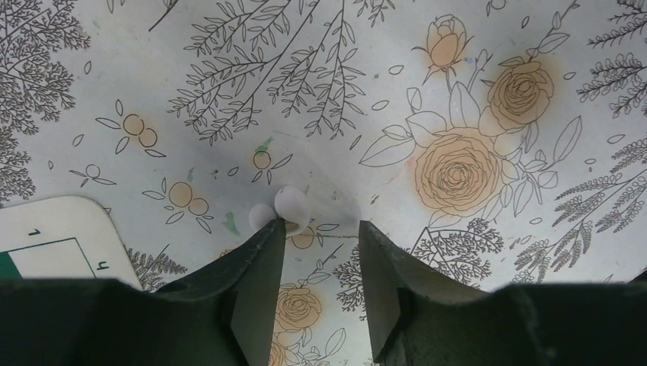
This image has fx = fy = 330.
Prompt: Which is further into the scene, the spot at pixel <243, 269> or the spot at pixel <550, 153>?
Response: the spot at pixel <550, 153>

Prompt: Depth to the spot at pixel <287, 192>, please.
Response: 15.2cm

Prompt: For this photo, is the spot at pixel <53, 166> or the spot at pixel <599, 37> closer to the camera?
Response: the spot at pixel <599, 37>

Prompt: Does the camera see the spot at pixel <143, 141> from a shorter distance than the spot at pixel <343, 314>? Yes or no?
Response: yes

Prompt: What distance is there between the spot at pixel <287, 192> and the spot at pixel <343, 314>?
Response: 7.4cm

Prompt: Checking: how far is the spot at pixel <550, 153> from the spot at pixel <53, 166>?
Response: 22.7cm

